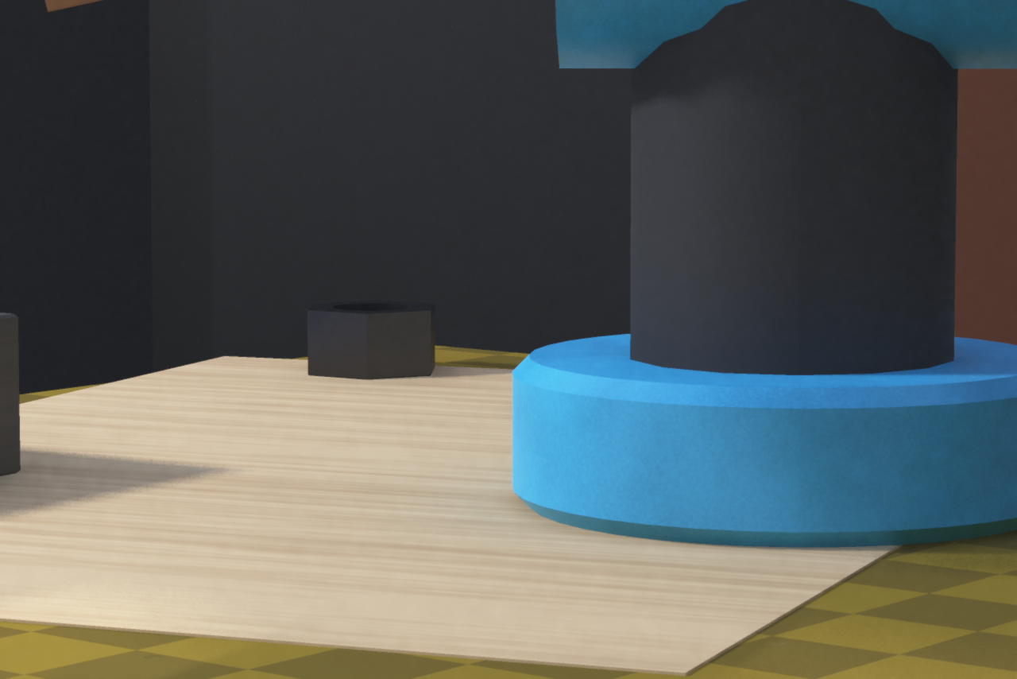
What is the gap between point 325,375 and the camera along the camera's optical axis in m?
1.047

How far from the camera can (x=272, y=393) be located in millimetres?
1007

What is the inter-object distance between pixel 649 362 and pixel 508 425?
0.162 m

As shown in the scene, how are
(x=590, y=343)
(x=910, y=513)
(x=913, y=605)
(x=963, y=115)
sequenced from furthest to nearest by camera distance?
(x=963, y=115), (x=590, y=343), (x=910, y=513), (x=913, y=605)

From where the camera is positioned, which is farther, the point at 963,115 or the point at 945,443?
the point at 963,115

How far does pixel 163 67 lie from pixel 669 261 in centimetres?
356.9

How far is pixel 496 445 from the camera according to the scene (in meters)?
0.894

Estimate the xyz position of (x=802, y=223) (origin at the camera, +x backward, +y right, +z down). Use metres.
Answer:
(-0.750, 0.065, -0.026)

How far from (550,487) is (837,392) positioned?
0.073 meters

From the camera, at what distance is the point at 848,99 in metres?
0.749

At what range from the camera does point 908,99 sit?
756 millimetres

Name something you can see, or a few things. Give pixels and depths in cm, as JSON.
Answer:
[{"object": "nut", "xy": [371, 339], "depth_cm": 103.8}]

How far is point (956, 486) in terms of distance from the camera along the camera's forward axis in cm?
73.8

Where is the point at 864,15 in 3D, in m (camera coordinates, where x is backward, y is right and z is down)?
(-0.748, 0.079, -0.072)

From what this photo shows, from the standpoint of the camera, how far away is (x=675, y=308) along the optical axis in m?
0.765

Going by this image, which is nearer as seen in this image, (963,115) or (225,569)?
(225,569)

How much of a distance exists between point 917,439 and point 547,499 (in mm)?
87

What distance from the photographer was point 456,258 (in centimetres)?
438.8
